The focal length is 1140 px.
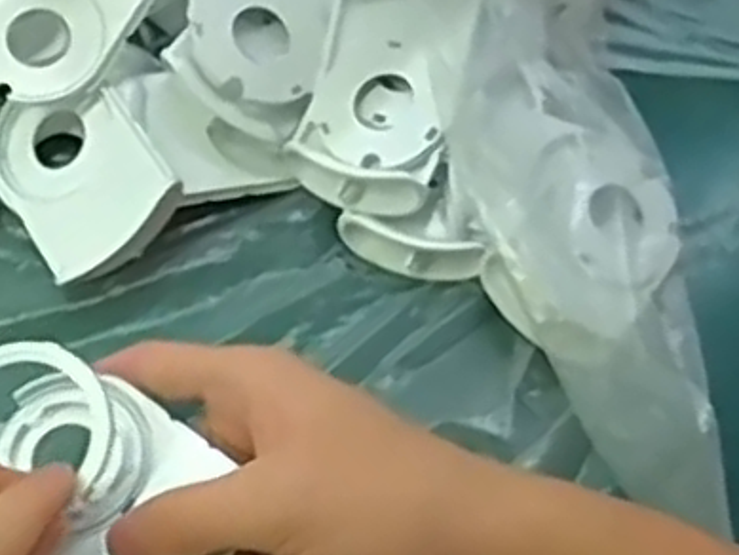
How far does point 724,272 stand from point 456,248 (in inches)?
4.30

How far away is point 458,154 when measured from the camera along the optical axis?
1.310 ft

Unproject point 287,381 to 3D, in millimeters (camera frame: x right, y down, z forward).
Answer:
(-24, 31, 339)

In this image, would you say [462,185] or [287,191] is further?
[287,191]

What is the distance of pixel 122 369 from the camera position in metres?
0.356

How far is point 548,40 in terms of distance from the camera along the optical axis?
0.456 meters

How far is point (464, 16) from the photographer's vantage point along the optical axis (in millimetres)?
412

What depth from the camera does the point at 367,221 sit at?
423mm

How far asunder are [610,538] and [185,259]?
192mm

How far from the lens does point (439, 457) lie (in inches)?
12.84

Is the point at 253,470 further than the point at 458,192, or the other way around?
the point at 458,192

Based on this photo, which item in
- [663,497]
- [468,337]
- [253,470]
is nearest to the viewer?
[253,470]

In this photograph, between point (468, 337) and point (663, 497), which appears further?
point (468, 337)

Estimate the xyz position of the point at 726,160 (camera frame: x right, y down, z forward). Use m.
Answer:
(0.145, -0.047, 0.458)

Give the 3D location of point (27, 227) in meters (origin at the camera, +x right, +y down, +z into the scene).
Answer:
(-0.128, -0.019, 0.431)

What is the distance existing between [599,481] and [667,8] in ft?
0.758

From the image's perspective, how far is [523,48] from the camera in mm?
437

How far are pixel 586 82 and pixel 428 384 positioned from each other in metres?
0.150

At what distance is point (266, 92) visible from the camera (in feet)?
1.429

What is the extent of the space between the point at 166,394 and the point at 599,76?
0.752 feet

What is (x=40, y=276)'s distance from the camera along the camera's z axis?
0.428 meters

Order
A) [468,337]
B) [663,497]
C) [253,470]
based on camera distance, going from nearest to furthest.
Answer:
[253,470], [663,497], [468,337]

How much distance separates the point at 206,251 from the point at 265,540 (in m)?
0.146
